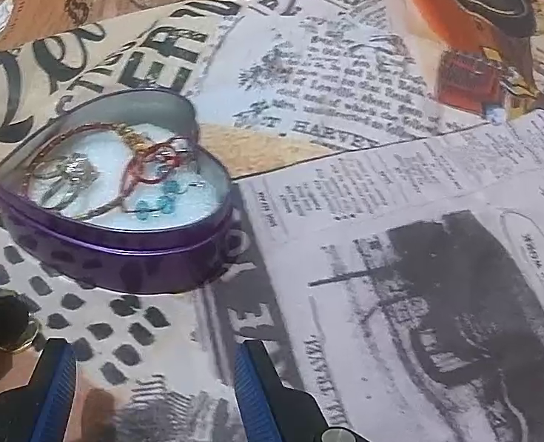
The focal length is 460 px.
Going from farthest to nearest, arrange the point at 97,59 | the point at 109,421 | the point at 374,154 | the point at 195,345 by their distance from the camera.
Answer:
1. the point at 97,59
2. the point at 374,154
3. the point at 195,345
4. the point at 109,421

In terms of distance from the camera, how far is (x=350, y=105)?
0.27 m

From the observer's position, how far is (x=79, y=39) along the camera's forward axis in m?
0.33

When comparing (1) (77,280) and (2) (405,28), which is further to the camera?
(2) (405,28)

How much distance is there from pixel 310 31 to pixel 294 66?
0.145 ft

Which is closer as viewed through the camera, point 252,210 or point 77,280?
point 77,280

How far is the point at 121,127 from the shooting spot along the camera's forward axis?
215 millimetres

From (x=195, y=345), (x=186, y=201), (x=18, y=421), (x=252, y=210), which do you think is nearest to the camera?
(x=18, y=421)

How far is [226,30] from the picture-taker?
0.30 metres

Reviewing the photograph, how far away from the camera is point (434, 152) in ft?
0.81

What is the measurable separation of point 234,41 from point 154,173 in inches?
5.88

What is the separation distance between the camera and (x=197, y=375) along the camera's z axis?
0.15 meters

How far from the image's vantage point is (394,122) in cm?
26.1

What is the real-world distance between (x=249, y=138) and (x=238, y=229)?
6.3cm

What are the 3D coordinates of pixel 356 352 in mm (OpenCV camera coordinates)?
(33, 47, 164)

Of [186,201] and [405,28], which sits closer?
[186,201]

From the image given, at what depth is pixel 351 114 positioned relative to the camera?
260 mm

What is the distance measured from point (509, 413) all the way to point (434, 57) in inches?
9.76

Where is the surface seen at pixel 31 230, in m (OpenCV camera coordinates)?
(-0.095, 0.003, 0.164)

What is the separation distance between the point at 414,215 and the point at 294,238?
2.43 inches

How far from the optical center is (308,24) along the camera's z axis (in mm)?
313

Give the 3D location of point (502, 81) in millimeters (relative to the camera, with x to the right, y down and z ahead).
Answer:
(177, -101, 299)

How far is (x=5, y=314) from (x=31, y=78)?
23.2cm
